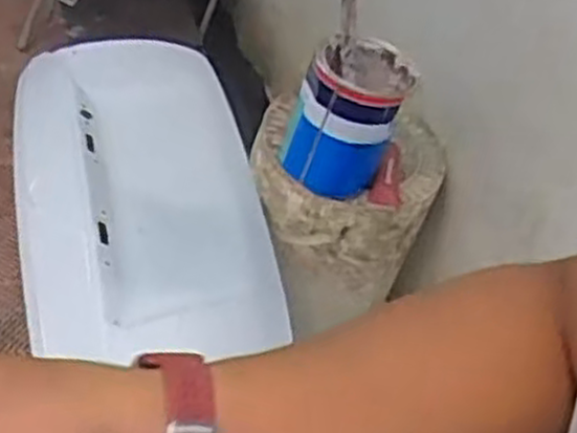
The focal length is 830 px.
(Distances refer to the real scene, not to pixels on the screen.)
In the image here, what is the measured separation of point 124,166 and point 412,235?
0.519 m

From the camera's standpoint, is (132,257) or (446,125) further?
(446,125)

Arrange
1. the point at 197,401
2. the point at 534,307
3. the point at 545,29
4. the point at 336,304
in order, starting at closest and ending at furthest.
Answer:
the point at 197,401 → the point at 534,307 → the point at 545,29 → the point at 336,304

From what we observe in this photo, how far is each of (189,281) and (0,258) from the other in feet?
2.410

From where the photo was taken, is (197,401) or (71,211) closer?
(197,401)

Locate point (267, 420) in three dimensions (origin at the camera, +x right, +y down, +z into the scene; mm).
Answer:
(-9, 89, 358)

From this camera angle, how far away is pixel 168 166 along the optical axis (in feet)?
4.796

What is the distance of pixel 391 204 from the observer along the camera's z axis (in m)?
1.421

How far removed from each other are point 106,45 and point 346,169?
0.632 metres

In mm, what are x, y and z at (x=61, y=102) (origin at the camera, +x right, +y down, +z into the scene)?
(-432, -218, 1556)

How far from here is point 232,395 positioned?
351 millimetres

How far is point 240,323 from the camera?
136.1cm

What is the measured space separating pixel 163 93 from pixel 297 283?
1.429ft

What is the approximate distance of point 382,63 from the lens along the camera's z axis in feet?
4.602

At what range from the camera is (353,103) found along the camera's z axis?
128.7 cm

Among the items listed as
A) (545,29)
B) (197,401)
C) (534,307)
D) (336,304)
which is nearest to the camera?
(197,401)

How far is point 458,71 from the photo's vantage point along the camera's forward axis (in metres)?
1.514

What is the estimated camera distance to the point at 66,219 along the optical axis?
1.373 m

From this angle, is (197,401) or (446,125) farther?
(446,125)

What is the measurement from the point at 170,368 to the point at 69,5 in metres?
2.450

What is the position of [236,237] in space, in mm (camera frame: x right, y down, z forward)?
(-90, 36, 1401)

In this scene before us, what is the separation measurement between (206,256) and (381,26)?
46.2cm

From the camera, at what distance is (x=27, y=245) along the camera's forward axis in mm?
1340
